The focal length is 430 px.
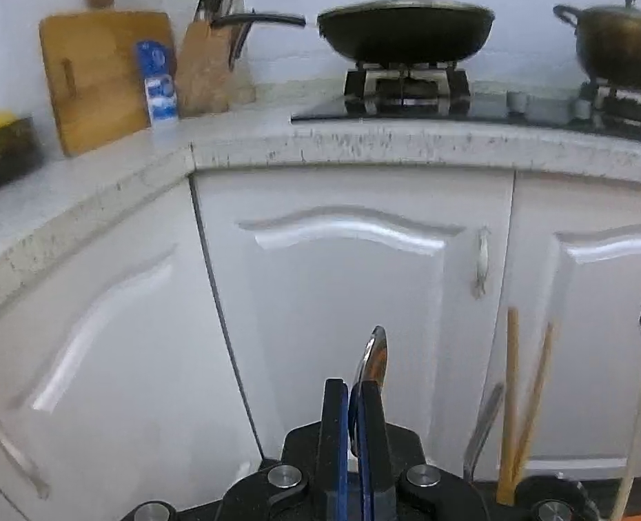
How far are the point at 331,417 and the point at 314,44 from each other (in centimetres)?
109.2

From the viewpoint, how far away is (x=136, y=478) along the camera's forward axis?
468 millimetres

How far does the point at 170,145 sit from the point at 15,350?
1.196 feet

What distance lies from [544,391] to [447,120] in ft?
1.540

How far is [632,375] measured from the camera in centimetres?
56.6

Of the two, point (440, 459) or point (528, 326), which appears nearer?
point (528, 326)

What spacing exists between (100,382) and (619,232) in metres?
0.685

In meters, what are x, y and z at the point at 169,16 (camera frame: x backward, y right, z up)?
(-0.895, -0.383, 0.617)

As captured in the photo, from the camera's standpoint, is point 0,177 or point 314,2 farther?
point 314,2

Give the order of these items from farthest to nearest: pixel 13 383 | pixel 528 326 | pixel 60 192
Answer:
pixel 528 326 → pixel 60 192 → pixel 13 383

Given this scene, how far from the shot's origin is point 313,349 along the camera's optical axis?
2.299ft

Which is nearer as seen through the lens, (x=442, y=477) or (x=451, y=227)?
(x=442, y=477)

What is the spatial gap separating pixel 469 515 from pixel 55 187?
548mm

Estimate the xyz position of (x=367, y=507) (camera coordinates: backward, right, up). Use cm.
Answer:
(-7.1, 0.9, -4.7)

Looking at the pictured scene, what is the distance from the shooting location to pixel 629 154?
0.409m

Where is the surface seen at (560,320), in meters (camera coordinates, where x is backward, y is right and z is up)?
(-0.560, 0.358, -0.085)

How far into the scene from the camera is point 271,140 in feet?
1.732

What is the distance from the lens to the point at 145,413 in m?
0.503

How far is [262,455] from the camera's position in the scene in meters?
0.895

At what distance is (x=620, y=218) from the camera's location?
469 mm

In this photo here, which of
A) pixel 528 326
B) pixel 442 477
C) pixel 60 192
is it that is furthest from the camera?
pixel 528 326

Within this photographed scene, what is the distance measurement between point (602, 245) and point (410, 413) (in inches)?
17.27

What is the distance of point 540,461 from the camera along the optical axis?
0.710 meters
